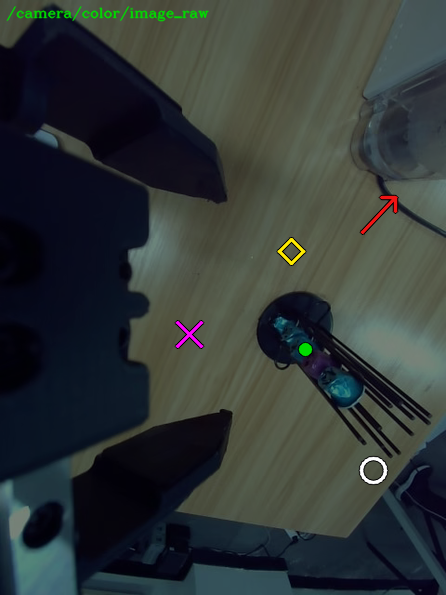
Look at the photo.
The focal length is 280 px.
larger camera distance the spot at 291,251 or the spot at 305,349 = the spot at 291,251
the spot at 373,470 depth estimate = 51.8 cm
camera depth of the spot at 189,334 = 38.2 cm
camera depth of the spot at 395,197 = 35.1 cm
